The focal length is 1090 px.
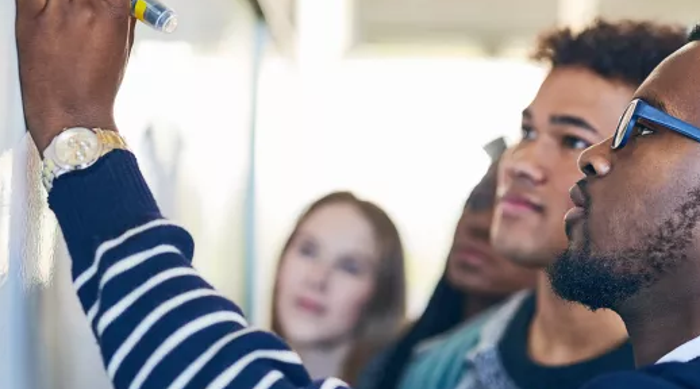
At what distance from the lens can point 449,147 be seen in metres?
2.48

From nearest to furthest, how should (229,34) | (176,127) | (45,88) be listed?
(45,88), (176,127), (229,34)

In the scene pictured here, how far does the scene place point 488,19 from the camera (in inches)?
227

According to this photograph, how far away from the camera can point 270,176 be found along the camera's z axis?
2362 mm

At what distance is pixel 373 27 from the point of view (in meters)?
5.84

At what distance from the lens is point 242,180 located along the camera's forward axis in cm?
207

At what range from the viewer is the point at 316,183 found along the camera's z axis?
2438 millimetres

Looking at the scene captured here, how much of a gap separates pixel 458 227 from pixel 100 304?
1178mm

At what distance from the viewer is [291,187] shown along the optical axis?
2425 mm

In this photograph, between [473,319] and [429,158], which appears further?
[429,158]

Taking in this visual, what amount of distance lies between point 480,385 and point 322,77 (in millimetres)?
1336

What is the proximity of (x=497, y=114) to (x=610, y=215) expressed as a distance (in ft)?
4.55

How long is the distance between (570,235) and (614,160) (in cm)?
8

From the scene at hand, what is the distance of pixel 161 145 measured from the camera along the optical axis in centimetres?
129

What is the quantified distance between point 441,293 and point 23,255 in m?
1.23

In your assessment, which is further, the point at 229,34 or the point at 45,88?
the point at 229,34

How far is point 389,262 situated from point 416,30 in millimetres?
3874

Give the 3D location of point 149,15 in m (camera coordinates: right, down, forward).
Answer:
(-0.16, -0.14, 0.87)

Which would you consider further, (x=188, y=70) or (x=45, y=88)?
(x=188, y=70)

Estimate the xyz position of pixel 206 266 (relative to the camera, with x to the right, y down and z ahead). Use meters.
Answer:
(-0.21, 0.11, 1.64)

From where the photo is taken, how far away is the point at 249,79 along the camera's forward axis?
2047 millimetres

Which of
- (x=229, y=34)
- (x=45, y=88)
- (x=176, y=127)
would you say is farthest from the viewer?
(x=229, y=34)

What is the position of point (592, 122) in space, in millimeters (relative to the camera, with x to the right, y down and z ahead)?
(339, -101, 1510)
